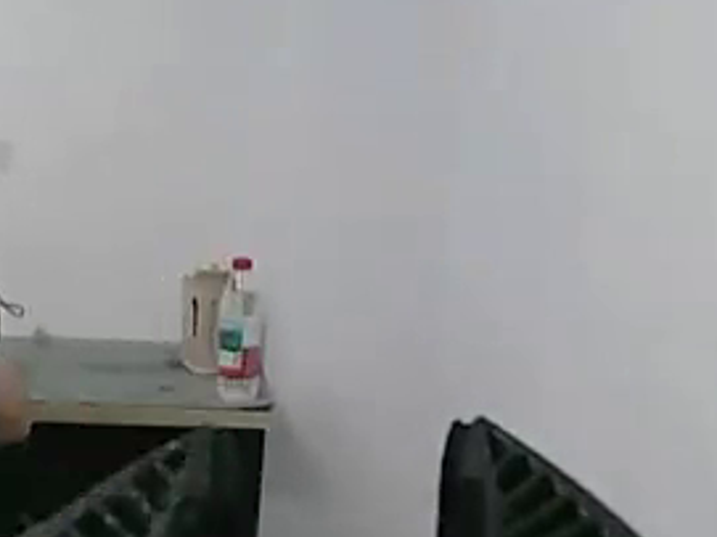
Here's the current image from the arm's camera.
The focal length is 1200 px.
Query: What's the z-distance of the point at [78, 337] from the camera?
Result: The depth is 2.3 m.
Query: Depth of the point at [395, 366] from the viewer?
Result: The camera is 1.7 m from the point at [395, 366].
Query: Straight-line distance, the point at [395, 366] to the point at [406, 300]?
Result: About 0.1 m, straight-line.
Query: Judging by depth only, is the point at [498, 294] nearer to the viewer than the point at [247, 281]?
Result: Yes.
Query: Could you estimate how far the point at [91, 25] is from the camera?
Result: 2.2 m from the camera.
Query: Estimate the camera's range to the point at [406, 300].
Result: 1.7 m, roughly.
